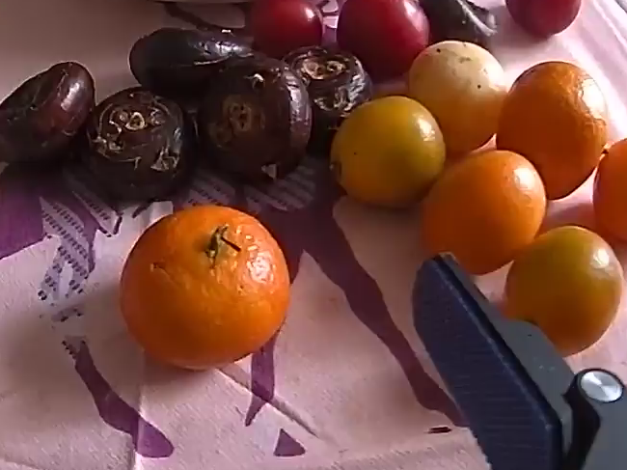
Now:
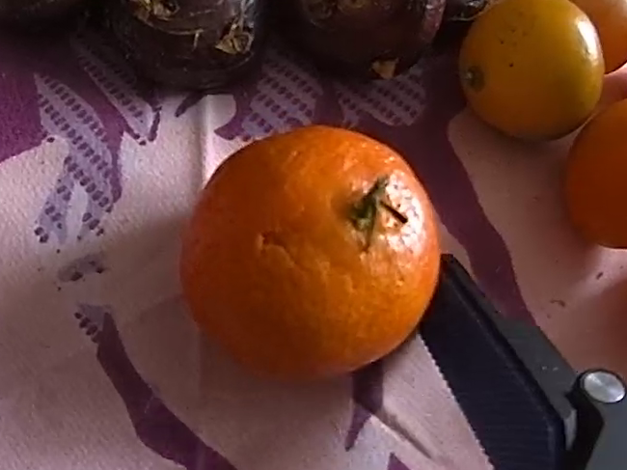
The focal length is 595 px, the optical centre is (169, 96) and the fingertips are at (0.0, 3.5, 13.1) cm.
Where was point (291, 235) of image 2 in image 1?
[168, 263]
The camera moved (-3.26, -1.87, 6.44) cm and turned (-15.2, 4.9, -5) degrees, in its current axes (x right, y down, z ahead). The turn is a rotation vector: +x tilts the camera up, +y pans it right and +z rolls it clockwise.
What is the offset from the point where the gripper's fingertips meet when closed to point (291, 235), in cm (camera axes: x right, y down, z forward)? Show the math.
In image 1: (168, 263)
Lens distortion: small
With the camera's turn undone = (168, 263) rotated by (15.2, -4.9, 5) degrees = (110, 99)
Disparity in x = 110 - 291 = -181 px
Pixels from centre = 110 - 169 = -59 px
Depth = (focal length * move right - pixels from centre * move ahead) / disparity = (595 * (-3.26) - (-59) * 6.44) / (-181) = (-1939.7 - (-379.96)) / (-181) = -1559.74 / (-181) = 8.6 cm
Right of the camera = (x - centre x) * depth / focal length = (291 - 169) * 8.6 / 595 = 1.8 cm
Down from the camera = (y - centre y) * depth / focal length = (235 - 96) * 8.6 / 595 = 2.0 cm
Offset = (right, down, depth) - fingertips = (1.8, 2.0, 8.6) - (0.0, 3.5, 13.1) = (1.8, -1.5, -4.5) cm
Would closing now pinch that exact spot? no
